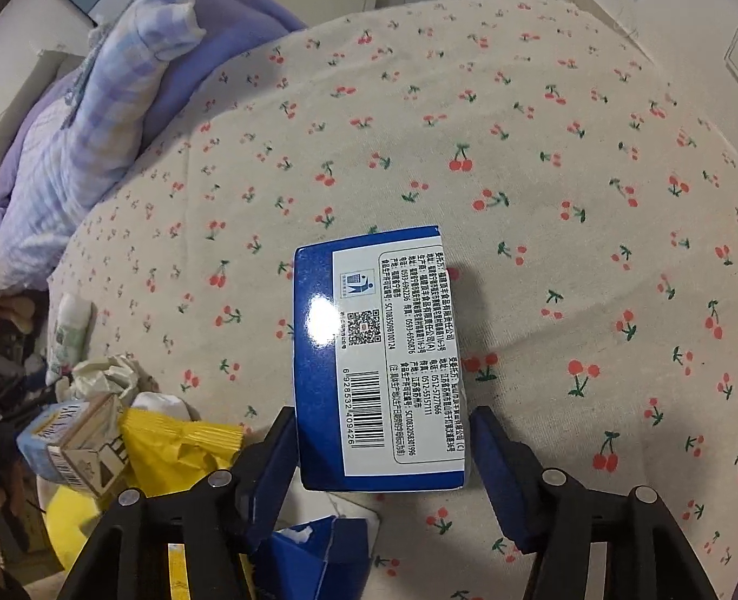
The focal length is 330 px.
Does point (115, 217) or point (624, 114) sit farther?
point (115, 217)

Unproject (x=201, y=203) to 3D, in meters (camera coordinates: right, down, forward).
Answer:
(-0.121, -0.071, 0.214)

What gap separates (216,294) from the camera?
18.5 cm

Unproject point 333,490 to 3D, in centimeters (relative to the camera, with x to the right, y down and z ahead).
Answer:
(-1.2, 6.1, 9.5)

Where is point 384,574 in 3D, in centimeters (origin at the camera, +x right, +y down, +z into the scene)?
(0.5, 12.4, 11.4)

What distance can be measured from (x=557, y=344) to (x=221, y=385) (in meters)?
0.166

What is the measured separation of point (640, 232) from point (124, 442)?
10.77 inches

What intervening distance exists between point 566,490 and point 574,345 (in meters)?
0.074

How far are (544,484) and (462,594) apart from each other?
92 mm

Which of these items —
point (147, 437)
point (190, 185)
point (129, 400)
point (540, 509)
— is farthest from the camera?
point (190, 185)

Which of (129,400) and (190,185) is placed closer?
(129,400)

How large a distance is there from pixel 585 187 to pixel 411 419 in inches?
5.42

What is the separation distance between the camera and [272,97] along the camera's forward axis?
222 mm

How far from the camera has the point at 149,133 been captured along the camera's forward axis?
0.892 ft

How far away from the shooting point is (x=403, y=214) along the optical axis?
0.524 feet

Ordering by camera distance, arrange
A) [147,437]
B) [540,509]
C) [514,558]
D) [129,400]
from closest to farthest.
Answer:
[540,509], [514,558], [147,437], [129,400]

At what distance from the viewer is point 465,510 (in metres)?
0.114

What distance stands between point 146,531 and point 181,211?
0.227m

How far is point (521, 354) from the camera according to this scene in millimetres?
125

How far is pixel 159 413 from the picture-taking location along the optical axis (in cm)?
13.1

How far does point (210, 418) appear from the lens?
16.2 centimetres

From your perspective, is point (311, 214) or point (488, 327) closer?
point (488, 327)

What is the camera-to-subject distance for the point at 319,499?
134mm
